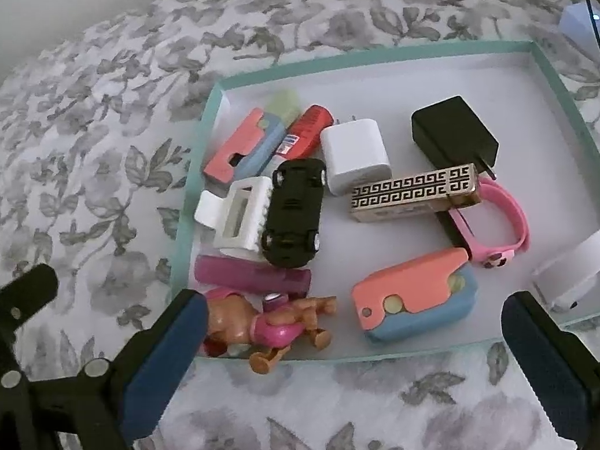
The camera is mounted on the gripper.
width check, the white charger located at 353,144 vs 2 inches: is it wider No
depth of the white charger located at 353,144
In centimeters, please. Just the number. 23.5
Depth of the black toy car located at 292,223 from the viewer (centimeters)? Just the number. 21.6
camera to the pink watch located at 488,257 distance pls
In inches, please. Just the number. 7.7
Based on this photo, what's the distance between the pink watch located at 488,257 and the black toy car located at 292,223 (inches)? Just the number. 4.7
